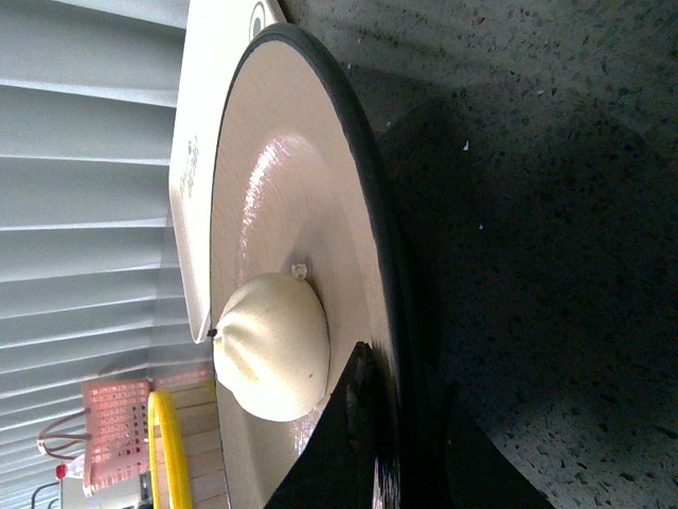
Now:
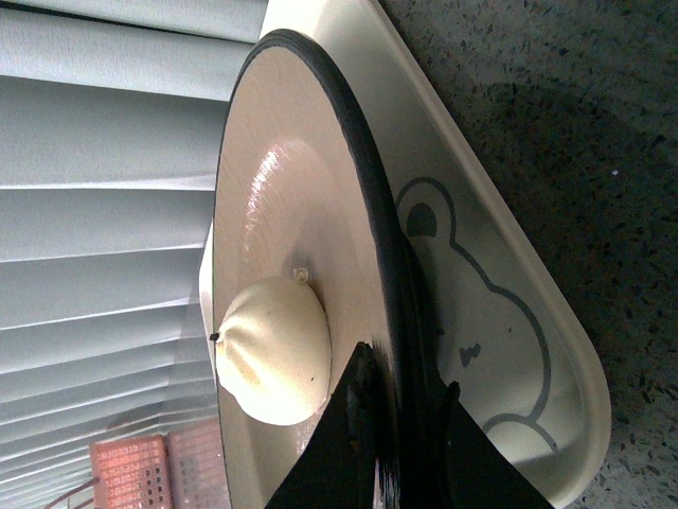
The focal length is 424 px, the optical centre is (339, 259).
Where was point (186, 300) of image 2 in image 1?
[162, 222]
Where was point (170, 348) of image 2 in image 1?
[151, 278]
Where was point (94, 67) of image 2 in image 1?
out of view
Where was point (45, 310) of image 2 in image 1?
[43, 215]
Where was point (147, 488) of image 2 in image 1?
[133, 421]
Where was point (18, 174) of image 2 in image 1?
[26, 70]
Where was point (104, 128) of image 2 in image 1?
[89, 41]
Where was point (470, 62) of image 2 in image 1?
out of view
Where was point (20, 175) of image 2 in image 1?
[28, 70]
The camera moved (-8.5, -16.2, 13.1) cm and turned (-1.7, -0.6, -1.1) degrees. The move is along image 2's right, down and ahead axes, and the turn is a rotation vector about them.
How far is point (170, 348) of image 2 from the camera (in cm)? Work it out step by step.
Same point in image 1: (151, 278)
Lens distortion: small
Without the rotation = (151, 278) rotated by (1.7, 0.6, 1.1) degrees = (156, 262)
Disparity in y = 262 − 348 = -86 px
Pixels from centre = 262 − 259 = 3 px
Depth = (focal length × move down − pixels from centre × move ahead) ÷ disparity = (424 × (-16.2) − 3 × 13.1) ÷ (-86) = (-6868.8 − 39.3) ÷ (-86) = -6908.1 ÷ (-86) = 80.3 cm
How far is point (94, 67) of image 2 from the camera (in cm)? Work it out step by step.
Same point in image 1: out of view, so can't triangulate
Estimated depth ≈ 27.9 cm
